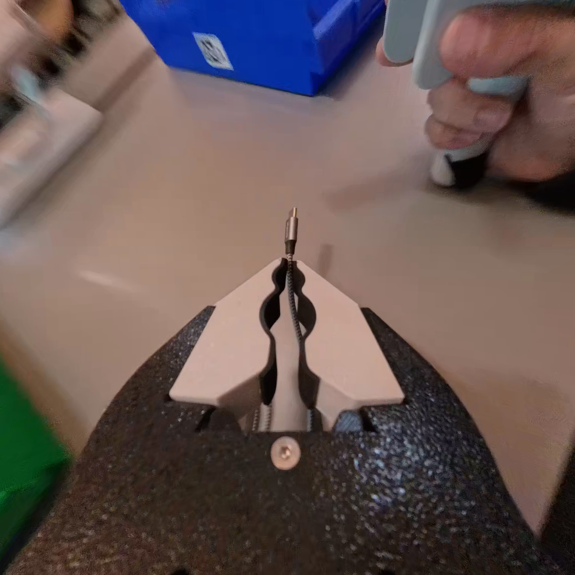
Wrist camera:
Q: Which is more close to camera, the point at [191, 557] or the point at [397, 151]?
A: The point at [191, 557]
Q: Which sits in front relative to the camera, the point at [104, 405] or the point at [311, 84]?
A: The point at [104, 405]
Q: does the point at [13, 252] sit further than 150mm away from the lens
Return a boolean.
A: True
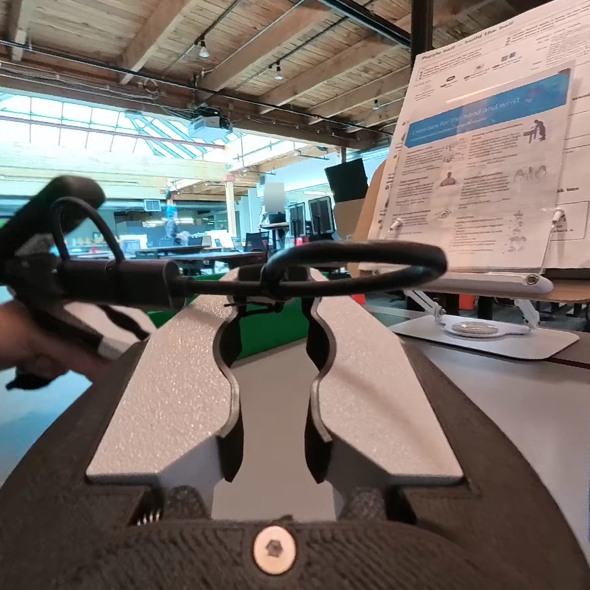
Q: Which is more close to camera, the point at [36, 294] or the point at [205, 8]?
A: The point at [36, 294]
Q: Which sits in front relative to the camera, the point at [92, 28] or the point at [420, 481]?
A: The point at [420, 481]
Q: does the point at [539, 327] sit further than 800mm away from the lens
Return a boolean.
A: False
